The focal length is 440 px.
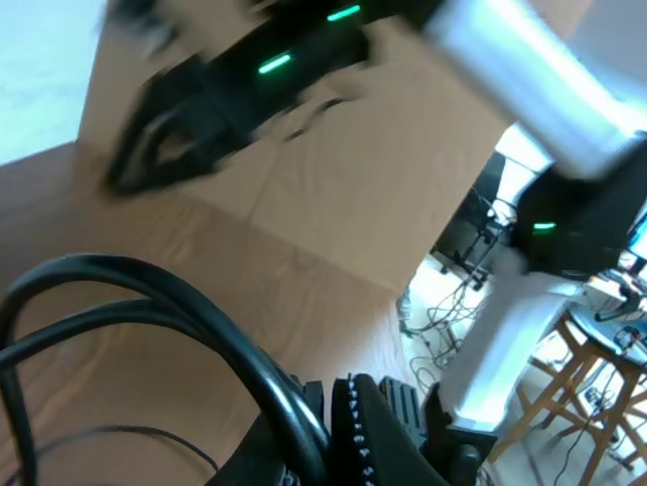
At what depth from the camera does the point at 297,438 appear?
71 millimetres

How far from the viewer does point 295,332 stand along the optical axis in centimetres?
76.2

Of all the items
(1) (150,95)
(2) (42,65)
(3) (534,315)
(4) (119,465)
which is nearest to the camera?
(1) (150,95)

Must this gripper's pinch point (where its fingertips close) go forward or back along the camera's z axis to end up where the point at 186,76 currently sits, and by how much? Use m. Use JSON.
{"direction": "forward", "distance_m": 0.190}

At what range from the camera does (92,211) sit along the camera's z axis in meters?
0.80

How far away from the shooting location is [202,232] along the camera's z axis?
2.981ft

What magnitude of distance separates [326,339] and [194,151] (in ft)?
1.86

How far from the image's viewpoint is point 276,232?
103.2 centimetres

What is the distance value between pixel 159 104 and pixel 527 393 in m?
2.39

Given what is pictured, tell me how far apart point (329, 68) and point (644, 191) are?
0.862 feet

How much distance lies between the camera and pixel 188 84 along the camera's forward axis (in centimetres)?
28.2

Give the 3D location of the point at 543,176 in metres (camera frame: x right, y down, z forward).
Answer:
(0.197, -0.060, 0.387)

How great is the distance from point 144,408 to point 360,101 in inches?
26.98

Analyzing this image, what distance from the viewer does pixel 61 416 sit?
456mm

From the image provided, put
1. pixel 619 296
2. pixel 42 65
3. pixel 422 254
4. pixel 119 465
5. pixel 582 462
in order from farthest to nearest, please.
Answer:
pixel 582 462
pixel 619 296
pixel 422 254
pixel 42 65
pixel 119 465

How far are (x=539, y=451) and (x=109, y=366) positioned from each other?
218.8cm

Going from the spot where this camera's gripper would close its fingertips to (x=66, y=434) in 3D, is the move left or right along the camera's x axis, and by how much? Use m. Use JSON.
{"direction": "left", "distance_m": 0.260}

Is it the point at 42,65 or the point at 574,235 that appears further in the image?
the point at 42,65

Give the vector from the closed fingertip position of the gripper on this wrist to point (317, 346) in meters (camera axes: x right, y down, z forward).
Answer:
(-0.010, 0.145, 0.665)

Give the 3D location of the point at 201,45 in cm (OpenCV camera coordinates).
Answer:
(-24.0, -38.8, 86.0)

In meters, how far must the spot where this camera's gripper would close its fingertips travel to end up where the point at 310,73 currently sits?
0.26

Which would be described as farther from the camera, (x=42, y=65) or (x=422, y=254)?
(x=422, y=254)

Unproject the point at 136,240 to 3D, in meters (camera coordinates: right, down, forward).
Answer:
(-0.332, -0.004, 0.781)

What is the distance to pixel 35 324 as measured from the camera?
534 mm

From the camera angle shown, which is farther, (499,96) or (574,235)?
(574,235)

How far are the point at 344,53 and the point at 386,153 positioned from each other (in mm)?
651

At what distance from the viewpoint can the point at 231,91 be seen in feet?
0.97
